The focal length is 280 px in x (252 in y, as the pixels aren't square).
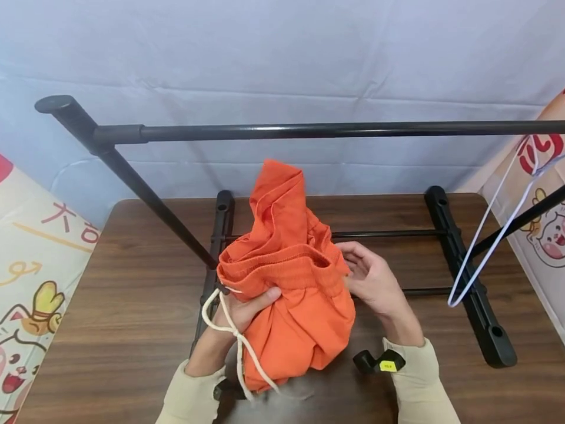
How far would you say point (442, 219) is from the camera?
65.9 centimetres

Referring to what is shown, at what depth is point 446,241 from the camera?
0.632 m

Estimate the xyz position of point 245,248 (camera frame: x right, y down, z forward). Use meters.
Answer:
(-0.041, 0.045, 0.321)

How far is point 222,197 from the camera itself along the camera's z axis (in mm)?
747

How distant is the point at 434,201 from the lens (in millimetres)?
690

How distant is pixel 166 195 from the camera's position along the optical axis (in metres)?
0.812

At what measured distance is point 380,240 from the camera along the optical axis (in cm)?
69.6

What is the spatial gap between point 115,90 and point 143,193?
23.4 centimetres

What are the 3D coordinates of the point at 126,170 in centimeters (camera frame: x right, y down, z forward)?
(-17.8, -5.3, 34.1)

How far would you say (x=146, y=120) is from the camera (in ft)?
1.741

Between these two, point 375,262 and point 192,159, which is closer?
point 375,262

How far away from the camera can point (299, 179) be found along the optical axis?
0.348 metres

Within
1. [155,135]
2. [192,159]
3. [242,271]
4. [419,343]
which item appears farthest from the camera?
[192,159]

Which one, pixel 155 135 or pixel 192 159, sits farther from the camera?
pixel 192 159

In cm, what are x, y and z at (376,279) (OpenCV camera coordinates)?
(13.0, 10.3, 37.7)

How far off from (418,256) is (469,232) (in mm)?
166

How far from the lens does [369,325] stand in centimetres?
55.7

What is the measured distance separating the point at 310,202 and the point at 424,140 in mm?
327

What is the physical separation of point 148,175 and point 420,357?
0.707m

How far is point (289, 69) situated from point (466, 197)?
1.999 ft

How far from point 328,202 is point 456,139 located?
342mm

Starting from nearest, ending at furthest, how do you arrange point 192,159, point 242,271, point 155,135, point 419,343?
point 155,135 < point 242,271 < point 419,343 < point 192,159
